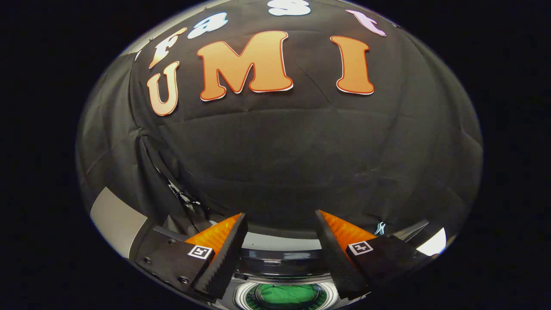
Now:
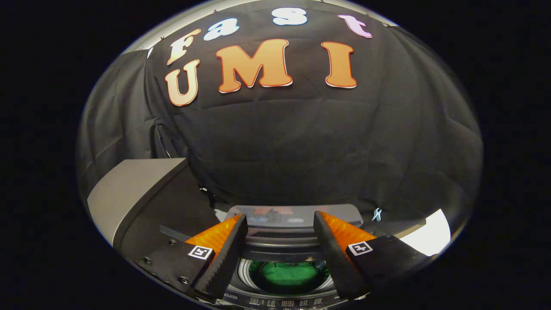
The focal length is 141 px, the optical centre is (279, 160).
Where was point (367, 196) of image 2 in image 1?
[372, 211]
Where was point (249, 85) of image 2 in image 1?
[237, 90]
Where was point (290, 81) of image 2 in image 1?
[290, 84]
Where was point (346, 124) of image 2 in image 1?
[358, 140]
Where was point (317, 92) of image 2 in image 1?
[325, 99]
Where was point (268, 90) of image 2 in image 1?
[261, 96]
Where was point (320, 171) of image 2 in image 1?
[325, 191]
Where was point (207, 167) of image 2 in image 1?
[198, 182]
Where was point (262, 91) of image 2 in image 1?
[254, 98]
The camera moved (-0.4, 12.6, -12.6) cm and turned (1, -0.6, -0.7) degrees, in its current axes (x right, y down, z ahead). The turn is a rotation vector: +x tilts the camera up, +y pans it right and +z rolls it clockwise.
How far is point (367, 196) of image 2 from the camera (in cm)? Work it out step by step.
Match in image 1: (372, 211)
Lens distortion: too large to triangulate
Estimated depth ~ 88.9 cm
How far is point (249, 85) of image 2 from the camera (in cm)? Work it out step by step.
Match in image 1: (237, 90)
Lens distortion: too large to triangulate
Estimated depth ~ 59.0 cm
